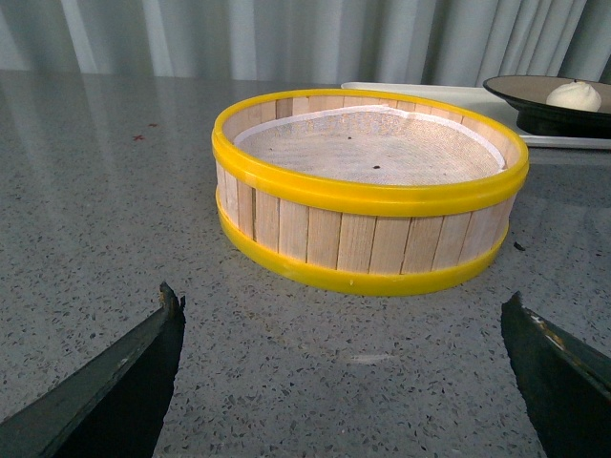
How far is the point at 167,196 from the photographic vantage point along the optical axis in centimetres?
30.8

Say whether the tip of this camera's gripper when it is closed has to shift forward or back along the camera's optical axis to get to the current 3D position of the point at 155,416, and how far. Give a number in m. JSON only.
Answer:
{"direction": "back", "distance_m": 0.018}

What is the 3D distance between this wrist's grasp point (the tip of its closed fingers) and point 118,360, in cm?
5.3

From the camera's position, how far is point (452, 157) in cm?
32.7

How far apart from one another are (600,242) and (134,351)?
32.3cm

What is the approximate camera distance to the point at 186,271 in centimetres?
22.8

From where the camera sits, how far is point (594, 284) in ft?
0.770

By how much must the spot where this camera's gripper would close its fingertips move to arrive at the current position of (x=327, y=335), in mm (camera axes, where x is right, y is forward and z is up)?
(3, 90, -29)

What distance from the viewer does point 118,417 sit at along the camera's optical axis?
7.0cm

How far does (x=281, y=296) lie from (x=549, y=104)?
0.439 m

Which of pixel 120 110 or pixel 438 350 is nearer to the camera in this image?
pixel 438 350

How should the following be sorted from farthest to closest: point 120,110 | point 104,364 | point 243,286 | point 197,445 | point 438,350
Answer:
point 120,110
point 243,286
point 438,350
point 197,445
point 104,364

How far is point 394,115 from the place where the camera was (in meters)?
0.367

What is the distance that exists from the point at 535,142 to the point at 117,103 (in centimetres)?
55.8

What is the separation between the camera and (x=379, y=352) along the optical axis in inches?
7.20

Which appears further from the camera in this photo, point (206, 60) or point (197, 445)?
point (206, 60)

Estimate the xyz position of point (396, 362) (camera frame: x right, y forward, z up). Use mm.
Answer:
(43, 178, -60)

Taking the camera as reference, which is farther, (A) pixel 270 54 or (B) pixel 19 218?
(A) pixel 270 54

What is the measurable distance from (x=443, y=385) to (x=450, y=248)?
75 millimetres

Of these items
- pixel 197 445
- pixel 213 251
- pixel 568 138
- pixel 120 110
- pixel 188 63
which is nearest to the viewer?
pixel 197 445

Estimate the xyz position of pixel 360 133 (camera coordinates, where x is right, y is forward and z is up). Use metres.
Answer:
(0.054, 0.370, 0.099)

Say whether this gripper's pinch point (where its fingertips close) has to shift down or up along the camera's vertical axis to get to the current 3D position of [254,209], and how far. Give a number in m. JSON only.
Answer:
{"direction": "up", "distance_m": 0.036}

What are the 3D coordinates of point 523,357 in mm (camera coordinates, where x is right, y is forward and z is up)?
(52, 90, -29)

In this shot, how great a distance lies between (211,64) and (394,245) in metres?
0.662

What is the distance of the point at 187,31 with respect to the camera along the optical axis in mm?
684

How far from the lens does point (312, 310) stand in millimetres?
206
